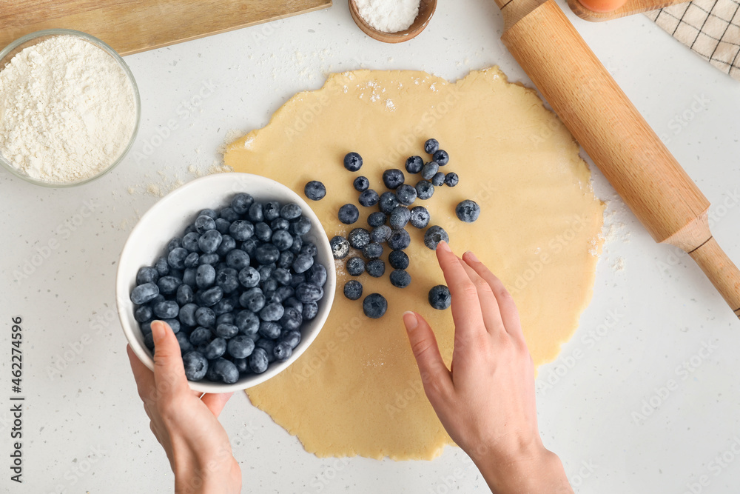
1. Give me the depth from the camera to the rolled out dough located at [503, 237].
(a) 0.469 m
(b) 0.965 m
a
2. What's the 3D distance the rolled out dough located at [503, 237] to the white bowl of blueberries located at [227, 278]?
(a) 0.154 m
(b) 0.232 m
b
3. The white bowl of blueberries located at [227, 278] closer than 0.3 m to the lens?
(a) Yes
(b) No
b
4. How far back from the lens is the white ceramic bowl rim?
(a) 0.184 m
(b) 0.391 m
b
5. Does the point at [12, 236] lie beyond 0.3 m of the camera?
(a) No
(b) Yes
b
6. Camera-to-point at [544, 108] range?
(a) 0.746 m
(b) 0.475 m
b
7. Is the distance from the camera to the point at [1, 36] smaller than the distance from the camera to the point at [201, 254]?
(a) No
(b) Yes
a
